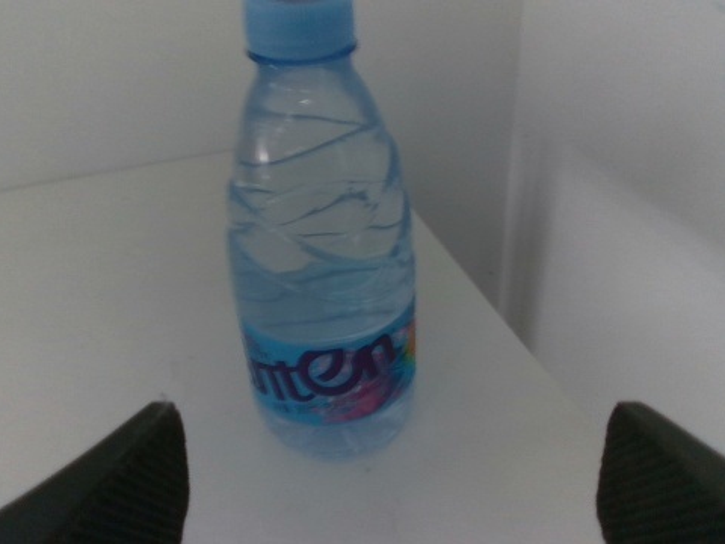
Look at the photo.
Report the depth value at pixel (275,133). 0.195 meters
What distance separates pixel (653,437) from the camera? 0.100 meters
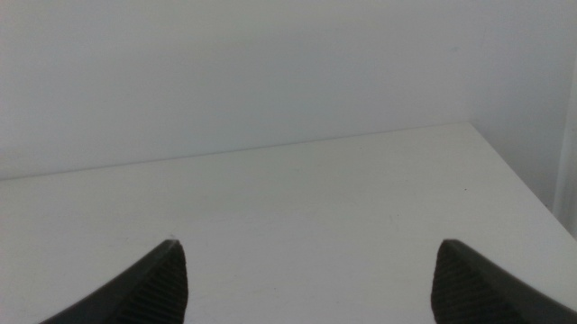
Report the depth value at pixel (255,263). 0.400 meters
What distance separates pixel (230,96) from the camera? 0.624 meters
